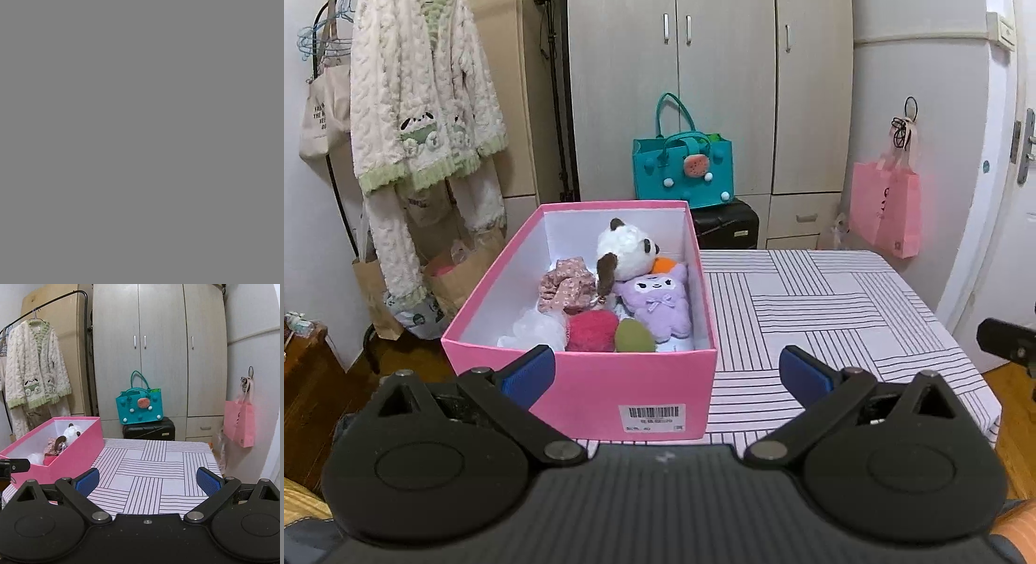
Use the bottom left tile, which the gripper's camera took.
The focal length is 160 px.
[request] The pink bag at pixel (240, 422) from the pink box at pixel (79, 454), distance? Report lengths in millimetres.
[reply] I get 907 mm.
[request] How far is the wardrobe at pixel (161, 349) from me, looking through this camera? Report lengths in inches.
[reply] 41.6 in or so.
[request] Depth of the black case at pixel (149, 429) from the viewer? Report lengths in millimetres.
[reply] I'd estimate 1029 mm.
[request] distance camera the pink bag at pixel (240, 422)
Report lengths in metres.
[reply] Approximately 0.852 m.
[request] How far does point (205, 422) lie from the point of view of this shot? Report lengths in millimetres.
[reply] Roughly 1251 mm.
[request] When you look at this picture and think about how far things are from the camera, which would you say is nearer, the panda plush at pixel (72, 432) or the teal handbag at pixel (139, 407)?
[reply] The panda plush, it seems.
